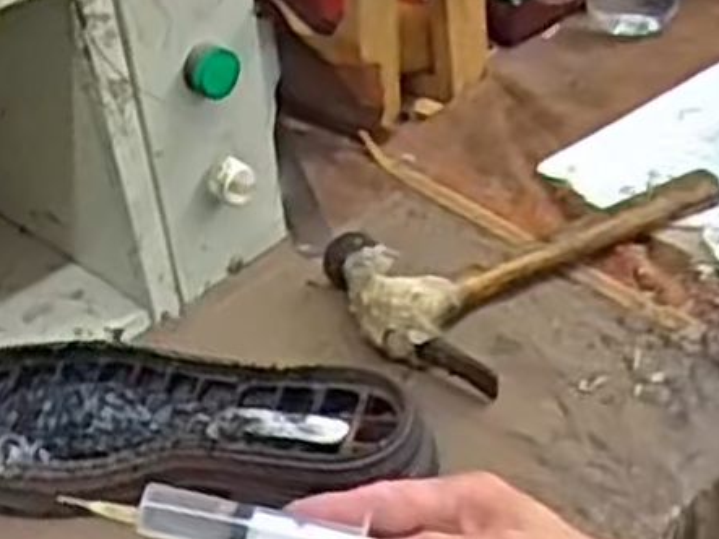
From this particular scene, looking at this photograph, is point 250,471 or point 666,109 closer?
point 250,471

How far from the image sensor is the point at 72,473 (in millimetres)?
582

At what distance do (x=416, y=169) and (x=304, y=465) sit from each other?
0.29m

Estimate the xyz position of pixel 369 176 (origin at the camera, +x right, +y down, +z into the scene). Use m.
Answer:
(0.006, -0.062, 0.805)

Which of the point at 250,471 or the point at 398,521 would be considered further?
the point at 250,471

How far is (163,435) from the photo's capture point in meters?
0.60

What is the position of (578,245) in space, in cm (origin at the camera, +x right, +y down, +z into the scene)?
(12.5, -1.3, 69.3)

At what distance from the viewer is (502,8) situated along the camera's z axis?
0.87m

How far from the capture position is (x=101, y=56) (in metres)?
0.61

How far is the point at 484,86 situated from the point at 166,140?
26.8 cm

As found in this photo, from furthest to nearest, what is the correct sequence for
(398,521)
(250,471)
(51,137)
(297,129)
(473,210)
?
(297,129), (473,210), (51,137), (250,471), (398,521)

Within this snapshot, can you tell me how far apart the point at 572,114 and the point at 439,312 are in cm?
21.7

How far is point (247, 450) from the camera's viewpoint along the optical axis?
566mm

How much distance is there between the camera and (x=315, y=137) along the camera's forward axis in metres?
0.83

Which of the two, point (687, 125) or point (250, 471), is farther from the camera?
point (687, 125)

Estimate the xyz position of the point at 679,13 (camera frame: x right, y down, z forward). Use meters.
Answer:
(0.231, -0.184, 0.872)

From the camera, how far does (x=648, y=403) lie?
0.62 m

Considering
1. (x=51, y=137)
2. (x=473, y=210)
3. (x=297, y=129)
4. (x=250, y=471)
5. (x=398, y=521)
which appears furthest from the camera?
(x=297, y=129)

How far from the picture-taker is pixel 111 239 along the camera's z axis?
68.5 cm

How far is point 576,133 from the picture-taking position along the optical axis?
2.621ft

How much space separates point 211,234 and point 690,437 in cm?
28.9

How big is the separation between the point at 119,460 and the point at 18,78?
21.9cm

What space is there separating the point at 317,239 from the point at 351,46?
132 mm
